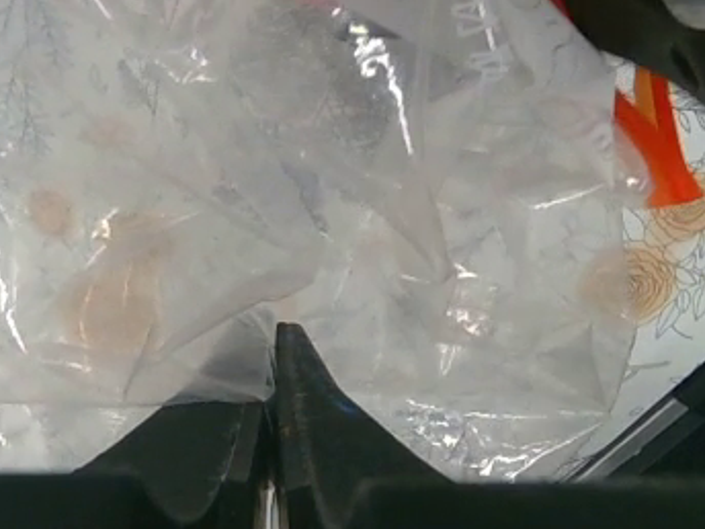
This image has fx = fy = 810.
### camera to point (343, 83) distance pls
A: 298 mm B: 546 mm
A

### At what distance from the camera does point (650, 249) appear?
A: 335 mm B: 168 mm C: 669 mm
A

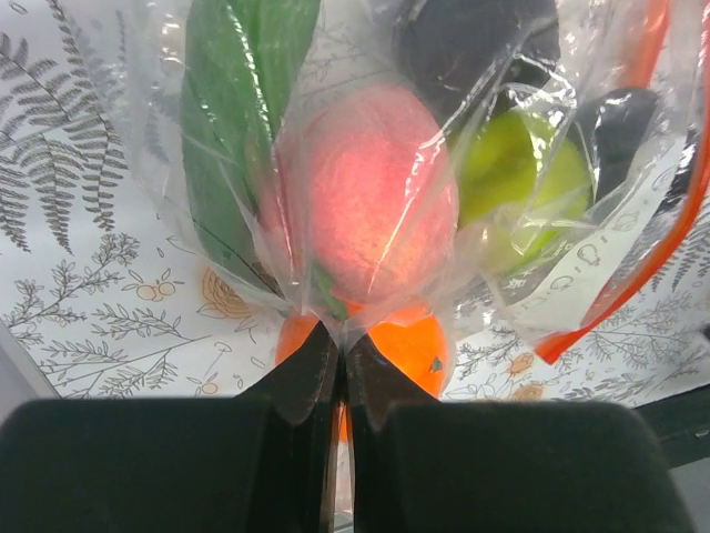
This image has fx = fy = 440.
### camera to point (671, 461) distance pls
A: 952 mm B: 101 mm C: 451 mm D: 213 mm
C

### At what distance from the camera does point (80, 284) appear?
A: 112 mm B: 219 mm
B

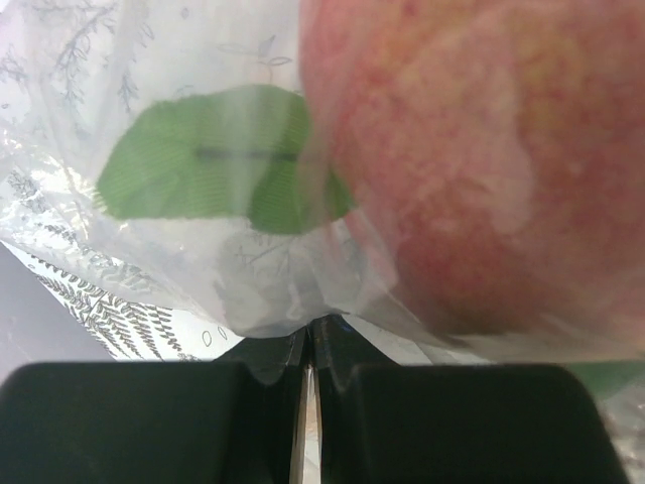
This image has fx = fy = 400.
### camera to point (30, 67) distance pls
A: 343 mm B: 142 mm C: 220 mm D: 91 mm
B

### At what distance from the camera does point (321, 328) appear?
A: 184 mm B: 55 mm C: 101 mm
C

